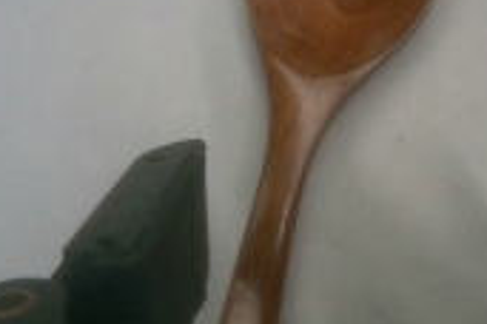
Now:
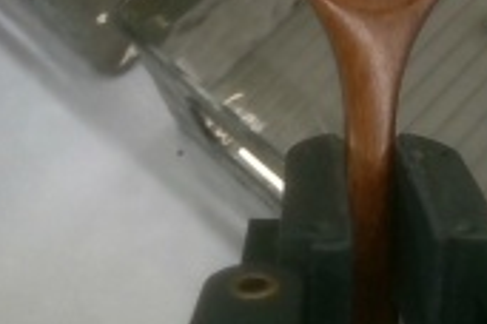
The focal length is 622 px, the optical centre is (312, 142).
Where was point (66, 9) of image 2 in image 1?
out of view
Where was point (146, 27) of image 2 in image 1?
out of view
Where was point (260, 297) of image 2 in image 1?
on the gripper
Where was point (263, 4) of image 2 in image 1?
out of view
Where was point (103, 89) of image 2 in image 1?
out of view
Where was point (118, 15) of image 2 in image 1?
out of view
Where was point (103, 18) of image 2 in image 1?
out of view
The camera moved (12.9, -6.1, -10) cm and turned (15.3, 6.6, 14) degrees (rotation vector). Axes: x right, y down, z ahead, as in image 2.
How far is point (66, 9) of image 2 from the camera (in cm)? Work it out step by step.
Same point in image 1: out of view, so can't triangulate
Estimated depth ≈ 23.9 cm
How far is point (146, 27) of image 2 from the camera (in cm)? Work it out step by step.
Same point in image 1: out of view, so can't triangulate
Estimated depth ≈ 21.4 cm
